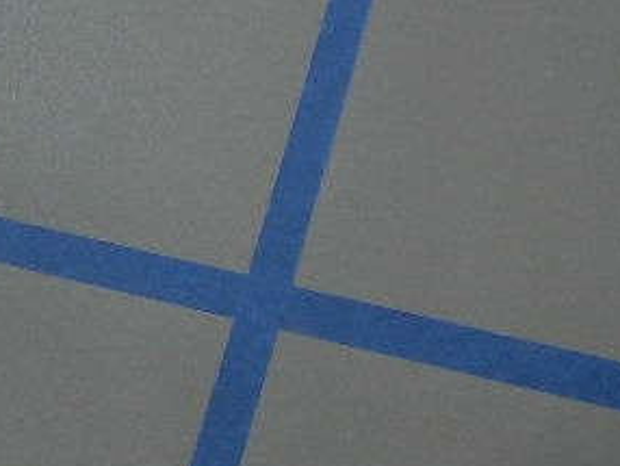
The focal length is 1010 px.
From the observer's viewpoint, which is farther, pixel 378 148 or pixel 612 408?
pixel 378 148

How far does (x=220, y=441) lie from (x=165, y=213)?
0.052 m

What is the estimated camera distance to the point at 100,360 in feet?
0.733

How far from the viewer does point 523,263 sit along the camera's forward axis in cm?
21.6

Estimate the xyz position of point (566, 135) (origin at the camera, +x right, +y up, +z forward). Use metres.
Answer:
(0.058, 0.022, 0.223)

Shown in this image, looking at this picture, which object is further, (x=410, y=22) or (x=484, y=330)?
(x=410, y=22)

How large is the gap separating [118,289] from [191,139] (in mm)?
38

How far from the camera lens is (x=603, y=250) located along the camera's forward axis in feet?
0.704

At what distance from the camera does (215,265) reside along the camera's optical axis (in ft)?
0.740

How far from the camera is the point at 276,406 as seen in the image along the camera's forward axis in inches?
8.48

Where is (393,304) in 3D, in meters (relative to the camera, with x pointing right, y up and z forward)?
(0.018, -0.016, 0.218)

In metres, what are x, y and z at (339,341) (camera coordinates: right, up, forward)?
(0.006, -0.023, 0.217)

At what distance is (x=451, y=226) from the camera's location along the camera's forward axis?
0.724 ft

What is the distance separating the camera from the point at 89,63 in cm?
24.3

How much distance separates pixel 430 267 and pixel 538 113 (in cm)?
4.4

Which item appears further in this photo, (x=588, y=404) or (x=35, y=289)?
(x=35, y=289)

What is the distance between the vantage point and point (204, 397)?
0.218m

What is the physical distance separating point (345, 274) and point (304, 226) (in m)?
0.014

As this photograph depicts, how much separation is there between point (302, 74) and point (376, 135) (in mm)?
23

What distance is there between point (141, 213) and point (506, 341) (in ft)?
0.282

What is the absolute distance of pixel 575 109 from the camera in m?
0.224
